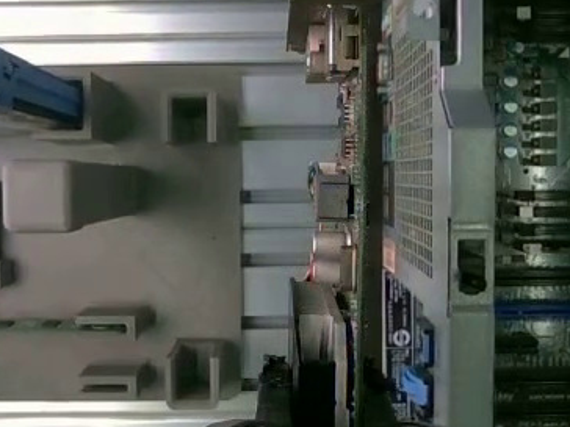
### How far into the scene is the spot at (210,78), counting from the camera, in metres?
0.379 m or so.

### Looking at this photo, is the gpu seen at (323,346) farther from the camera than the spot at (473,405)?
no

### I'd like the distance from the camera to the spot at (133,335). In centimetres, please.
Maybe 36.2 cm.

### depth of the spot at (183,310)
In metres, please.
I'd estimate 0.387 m.

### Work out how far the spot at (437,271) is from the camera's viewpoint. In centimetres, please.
The depth is 23.6 cm.

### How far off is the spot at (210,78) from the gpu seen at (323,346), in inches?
~10.7 in

